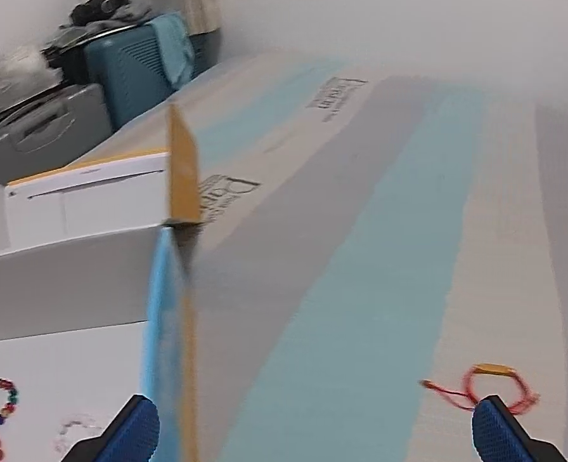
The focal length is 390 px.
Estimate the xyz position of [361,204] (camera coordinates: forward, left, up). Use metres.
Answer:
(0.589, -0.117, 0.042)

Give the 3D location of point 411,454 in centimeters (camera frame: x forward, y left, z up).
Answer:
(26.7, -10.2, -17.9)

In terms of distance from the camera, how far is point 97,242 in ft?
1.119

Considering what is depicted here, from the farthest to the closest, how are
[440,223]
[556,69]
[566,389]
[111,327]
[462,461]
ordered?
[556,69] > [440,223] > [111,327] > [566,389] > [462,461]

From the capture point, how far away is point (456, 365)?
333 mm

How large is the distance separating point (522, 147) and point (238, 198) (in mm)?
634

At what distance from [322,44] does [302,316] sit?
41.37 inches

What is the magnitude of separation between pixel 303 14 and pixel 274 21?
0.106m

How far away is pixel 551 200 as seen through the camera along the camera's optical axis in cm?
59.6

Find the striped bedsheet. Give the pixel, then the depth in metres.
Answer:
(342, 324), 0.388 metres

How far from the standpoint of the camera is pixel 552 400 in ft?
0.931

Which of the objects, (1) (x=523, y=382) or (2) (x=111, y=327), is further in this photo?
(2) (x=111, y=327)

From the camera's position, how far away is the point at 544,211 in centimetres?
57.0

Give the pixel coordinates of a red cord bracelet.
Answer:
[494, 384]

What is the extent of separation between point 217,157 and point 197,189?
0.769 feet

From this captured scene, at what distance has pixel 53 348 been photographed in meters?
0.377

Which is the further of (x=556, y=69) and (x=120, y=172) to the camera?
(x=556, y=69)

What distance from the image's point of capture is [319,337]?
377 millimetres

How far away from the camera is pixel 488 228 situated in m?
0.529
